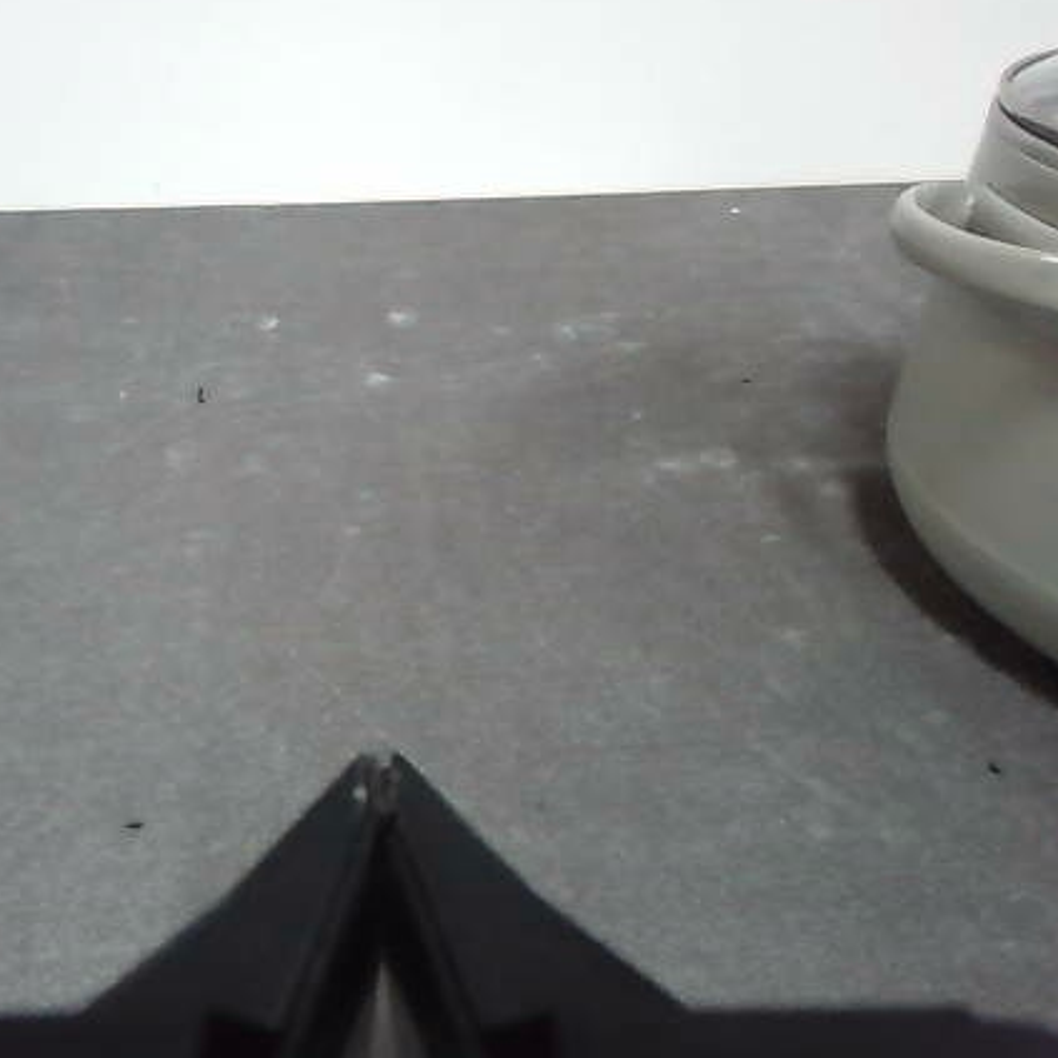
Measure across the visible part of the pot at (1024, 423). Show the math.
Real size ≈ 17.0 cm
Edge pixels: (1024, 63), (1024, 636)
Apparent size = 636 - 63 = 573 px
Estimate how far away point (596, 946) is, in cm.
8.8
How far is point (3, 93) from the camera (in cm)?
66.7
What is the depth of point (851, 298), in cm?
56.4
